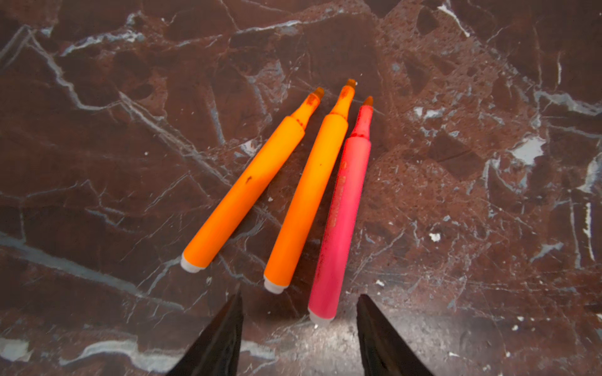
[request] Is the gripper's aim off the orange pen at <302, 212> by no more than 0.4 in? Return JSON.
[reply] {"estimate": false}
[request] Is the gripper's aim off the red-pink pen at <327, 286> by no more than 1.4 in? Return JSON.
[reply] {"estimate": true}
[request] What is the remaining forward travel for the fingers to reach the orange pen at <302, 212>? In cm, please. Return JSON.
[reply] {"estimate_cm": 3.8}
